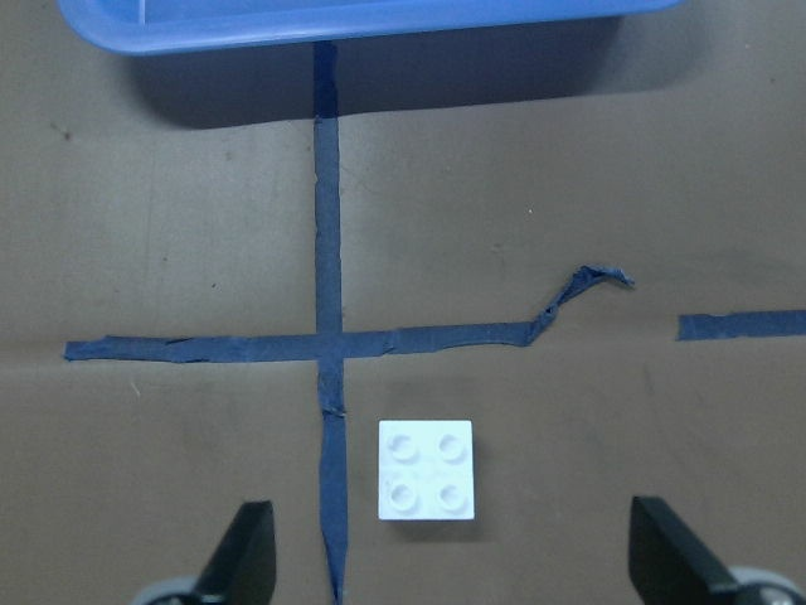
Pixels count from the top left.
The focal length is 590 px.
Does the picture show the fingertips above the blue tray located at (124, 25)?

no

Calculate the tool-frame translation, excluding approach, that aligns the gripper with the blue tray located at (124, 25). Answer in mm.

left 118, up 154

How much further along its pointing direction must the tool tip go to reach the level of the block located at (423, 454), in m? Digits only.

0.039

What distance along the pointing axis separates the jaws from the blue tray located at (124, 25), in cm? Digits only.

7.7

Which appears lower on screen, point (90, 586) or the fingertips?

point (90, 586)

